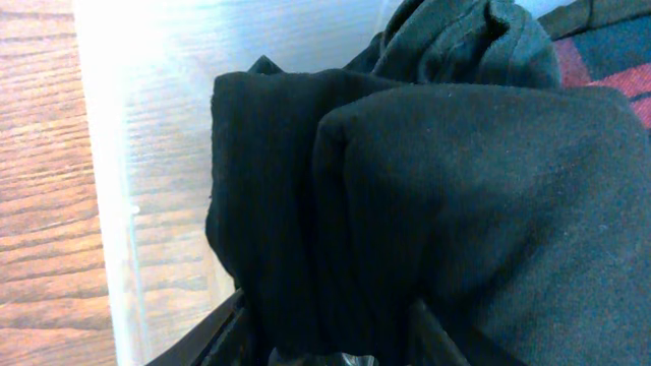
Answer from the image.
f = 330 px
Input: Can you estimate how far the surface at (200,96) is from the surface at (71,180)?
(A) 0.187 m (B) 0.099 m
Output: B
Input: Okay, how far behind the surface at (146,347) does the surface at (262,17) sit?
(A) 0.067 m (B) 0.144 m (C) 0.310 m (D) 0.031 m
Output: D
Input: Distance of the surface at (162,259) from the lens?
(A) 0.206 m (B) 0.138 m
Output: A
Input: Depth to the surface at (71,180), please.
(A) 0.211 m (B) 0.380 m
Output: A
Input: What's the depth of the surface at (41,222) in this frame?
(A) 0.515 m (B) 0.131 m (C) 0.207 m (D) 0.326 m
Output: C
